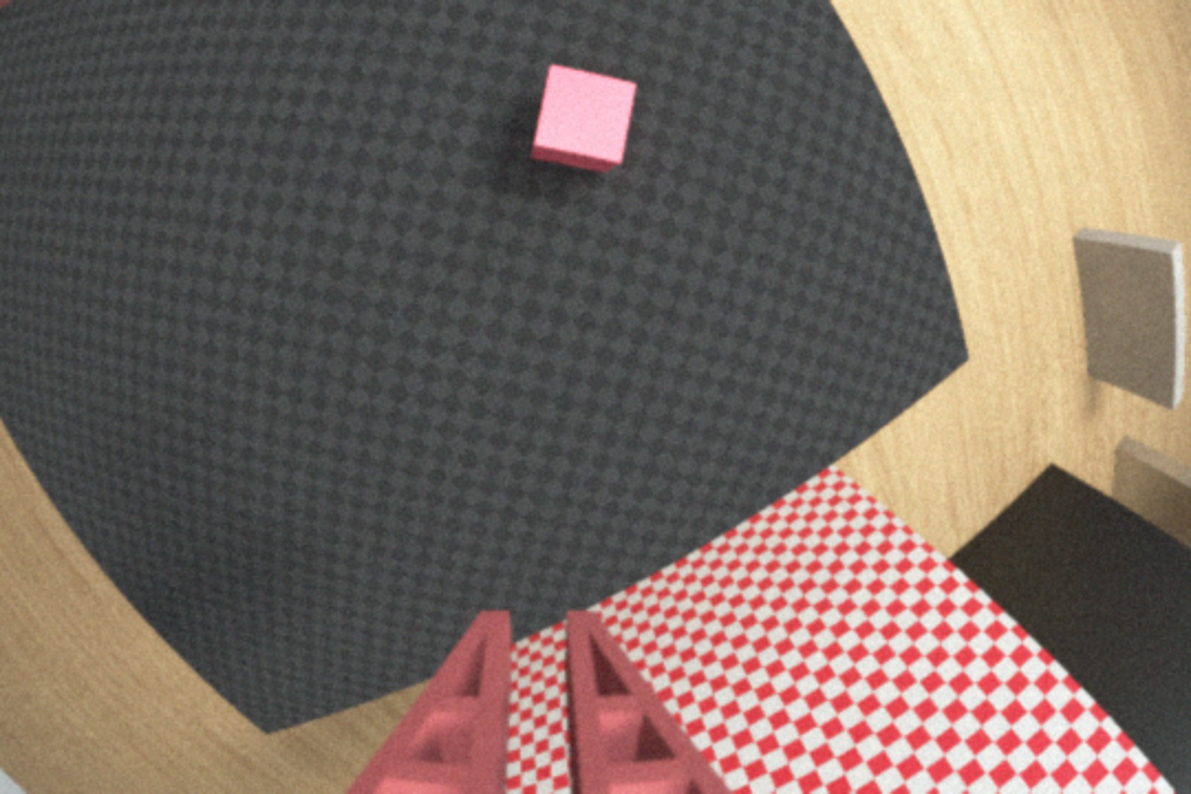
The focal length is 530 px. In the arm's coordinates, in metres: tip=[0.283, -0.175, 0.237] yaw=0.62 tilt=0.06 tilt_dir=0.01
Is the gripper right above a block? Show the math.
Block: at (583, 120)
Going straight down, the gripper lands at: (520, 389)
Gap right in the image ≈ 0.024 m
Gap up in the image ≈ 0.120 m
Image right, in the arm's axes = (cos(yaw), sin(yaw)) = (cos(0.62), sin(0.62)) = (0.814, 0.581)
Image up, in the arm's axes = (-sin(yaw), cos(yaw)) = (-0.581, 0.814)
Move = gap right · image right + gap up · image up = 0.024 · (0.814, 0.581) + 0.120 · (-0.581, 0.814) = (-0.050, 0.112) m
New position = tip + move = (0.283, -0.175) + (-0.050, 0.112) = (0.233, -0.063) m
Length of the move = √((-0.050)² + 0.112²) = 0.123 m
Lined up (within 0.02 m)? 0.123 ≥ 0.02, so no
